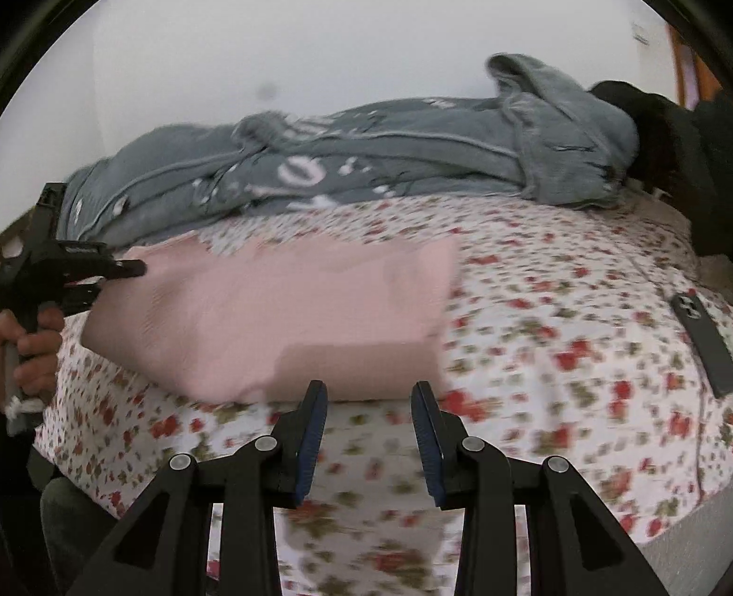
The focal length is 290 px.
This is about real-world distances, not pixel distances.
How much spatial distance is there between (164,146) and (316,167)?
44.8cm

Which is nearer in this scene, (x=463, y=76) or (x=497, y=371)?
(x=497, y=371)

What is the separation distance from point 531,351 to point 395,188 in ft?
1.472

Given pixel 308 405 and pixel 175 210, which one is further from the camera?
pixel 175 210

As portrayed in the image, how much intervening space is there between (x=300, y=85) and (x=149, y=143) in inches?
18.59

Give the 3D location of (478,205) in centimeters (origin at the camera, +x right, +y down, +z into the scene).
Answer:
(20.5, -17.3, 48.9)

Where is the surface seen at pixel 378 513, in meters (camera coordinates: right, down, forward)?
(0.007, 0.131, 0.142)

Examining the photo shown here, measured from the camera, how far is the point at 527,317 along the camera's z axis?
8.63 inches

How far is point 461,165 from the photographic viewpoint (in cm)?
50.6

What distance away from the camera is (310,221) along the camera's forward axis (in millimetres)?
530

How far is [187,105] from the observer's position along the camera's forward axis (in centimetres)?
69.9

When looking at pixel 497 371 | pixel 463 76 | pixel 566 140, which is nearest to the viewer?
pixel 497 371

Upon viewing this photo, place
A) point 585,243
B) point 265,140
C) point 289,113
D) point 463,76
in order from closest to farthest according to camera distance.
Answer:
1. point 585,243
2. point 265,140
3. point 463,76
4. point 289,113

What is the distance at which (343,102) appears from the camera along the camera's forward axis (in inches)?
28.71

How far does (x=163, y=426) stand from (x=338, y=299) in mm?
190

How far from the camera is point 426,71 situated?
0.653 m

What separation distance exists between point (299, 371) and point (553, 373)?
0.169 m

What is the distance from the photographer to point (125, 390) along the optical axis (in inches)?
8.58

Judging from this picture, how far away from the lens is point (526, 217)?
0.433m

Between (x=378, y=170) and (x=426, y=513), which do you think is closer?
(x=426, y=513)

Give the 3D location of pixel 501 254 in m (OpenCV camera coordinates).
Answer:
(0.164, -0.054, 0.325)

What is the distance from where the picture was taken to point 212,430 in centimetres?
18.3

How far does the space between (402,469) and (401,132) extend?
55.1 cm
